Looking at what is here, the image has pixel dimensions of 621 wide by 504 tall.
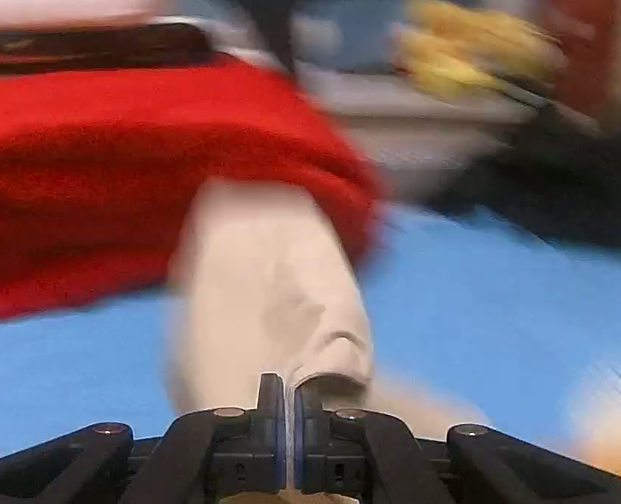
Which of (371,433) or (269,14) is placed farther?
(269,14)

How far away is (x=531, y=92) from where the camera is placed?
129.8 centimetres

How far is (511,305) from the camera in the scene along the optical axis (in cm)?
62.2

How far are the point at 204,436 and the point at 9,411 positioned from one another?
413 mm

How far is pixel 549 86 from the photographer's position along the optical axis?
135.5 centimetres

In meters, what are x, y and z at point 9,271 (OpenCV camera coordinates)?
(-0.331, 0.021, 0.541)

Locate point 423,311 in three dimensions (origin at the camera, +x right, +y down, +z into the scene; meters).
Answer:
(0.127, 0.066, 0.606)

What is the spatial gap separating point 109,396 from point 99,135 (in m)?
0.244

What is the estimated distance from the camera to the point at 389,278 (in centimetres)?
67.8

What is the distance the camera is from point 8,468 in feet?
0.240

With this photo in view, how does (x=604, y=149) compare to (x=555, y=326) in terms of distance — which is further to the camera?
(x=604, y=149)

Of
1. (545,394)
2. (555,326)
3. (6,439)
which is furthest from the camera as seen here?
(555,326)

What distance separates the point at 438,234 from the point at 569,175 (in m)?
0.275

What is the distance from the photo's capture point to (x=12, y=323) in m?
0.536

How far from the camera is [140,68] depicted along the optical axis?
0.577 metres

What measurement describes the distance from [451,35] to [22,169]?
3.717 feet

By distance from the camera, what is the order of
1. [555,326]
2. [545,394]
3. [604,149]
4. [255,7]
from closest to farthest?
[545,394] < [555,326] < [255,7] < [604,149]

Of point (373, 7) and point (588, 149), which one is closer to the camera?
point (588, 149)

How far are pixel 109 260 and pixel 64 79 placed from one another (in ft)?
0.684

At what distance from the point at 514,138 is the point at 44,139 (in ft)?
2.780

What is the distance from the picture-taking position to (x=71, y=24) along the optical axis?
21.67 inches

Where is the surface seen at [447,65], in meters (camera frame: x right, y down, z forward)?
(0.321, -0.434, 1.204)

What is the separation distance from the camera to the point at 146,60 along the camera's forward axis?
1.980ft
